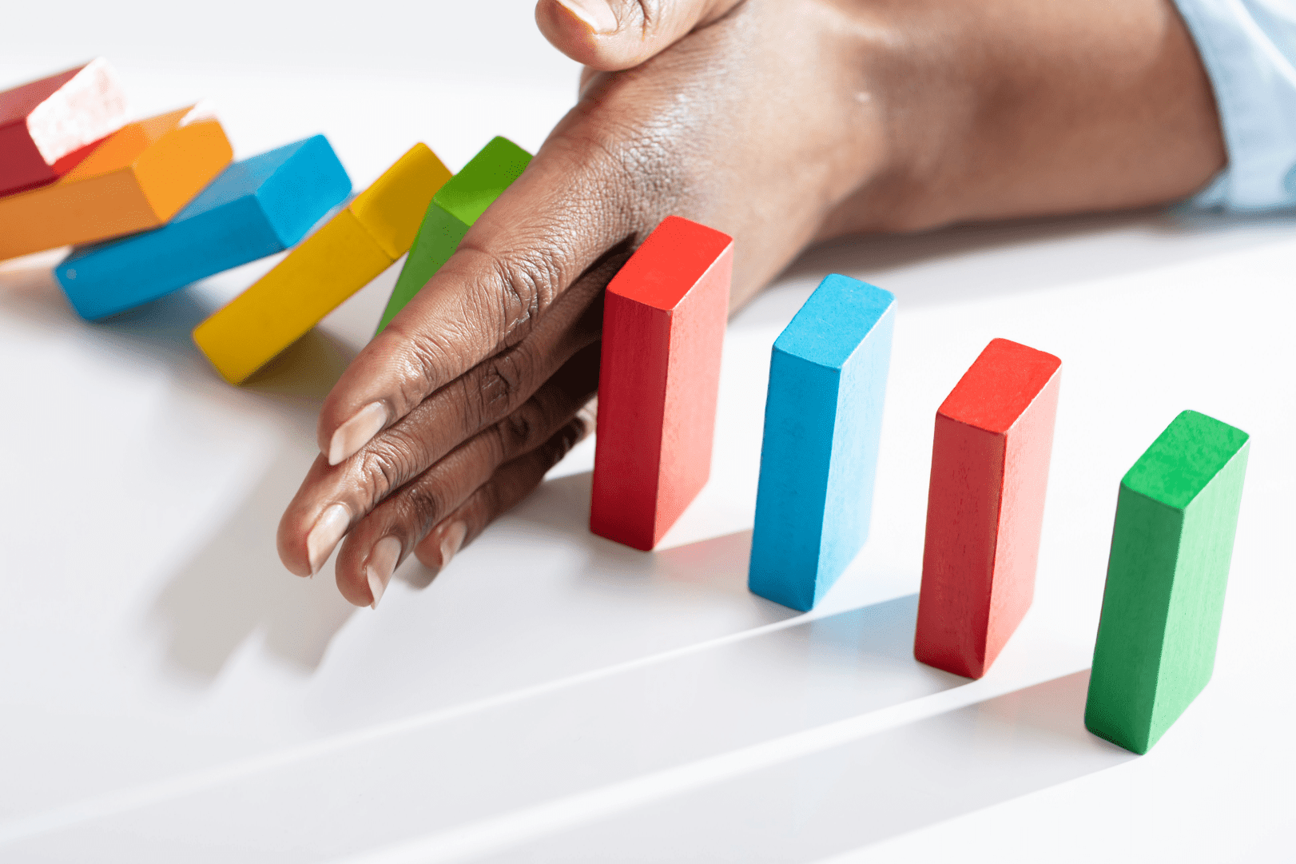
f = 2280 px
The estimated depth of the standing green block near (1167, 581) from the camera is 31.3 cm.
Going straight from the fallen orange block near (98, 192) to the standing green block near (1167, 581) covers 20.3 cm.
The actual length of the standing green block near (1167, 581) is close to 4.8 cm.
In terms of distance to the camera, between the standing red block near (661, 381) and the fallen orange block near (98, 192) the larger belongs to the fallen orange block.
